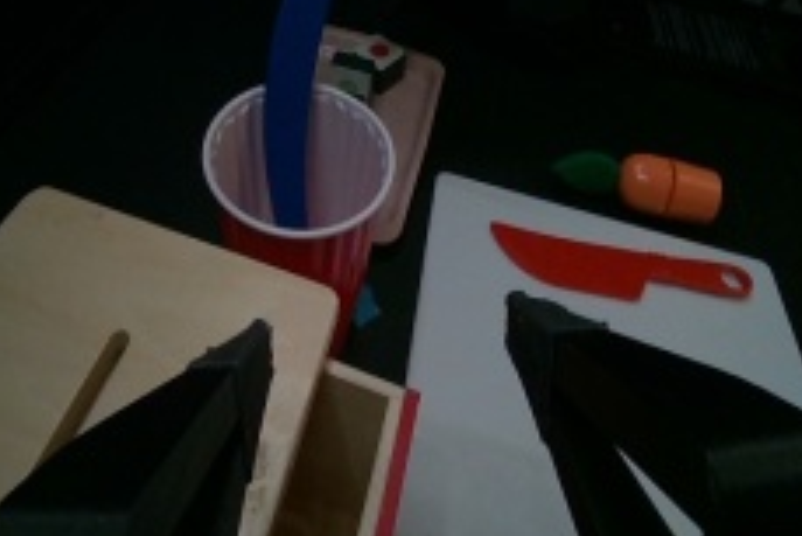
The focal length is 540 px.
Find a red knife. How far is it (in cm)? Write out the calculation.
Location: (562, 260)
Opposite edges: (504, 250), (746, 293)
Size in the image = sqrt((746 - 504)^2 + (293 - 250)^2) = 246 px
Real size: about 17.4 cm
Distance from the camera = focal length * real size / size in the image = 540 * 17.4 / 246 = 38.2 cm
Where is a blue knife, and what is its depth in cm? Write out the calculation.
Location: (299, 29)
Opposite edges: (269, 87), (311, 92)
Size in the image = sqrt((311 - 269)^2 + (92 - 87)^2) = 42 px
Real size: about 2.2 cm
Distance from the camera = focal length * real size / size in the image = 540 * 2.2 / 42 = 28.3 cm
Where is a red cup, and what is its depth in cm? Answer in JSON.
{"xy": [351, 159], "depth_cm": 30.8}
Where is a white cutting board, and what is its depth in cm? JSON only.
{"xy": [485, 534], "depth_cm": 27.6}
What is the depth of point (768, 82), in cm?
54.5
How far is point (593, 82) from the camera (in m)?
0.536
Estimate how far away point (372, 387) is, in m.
0.211
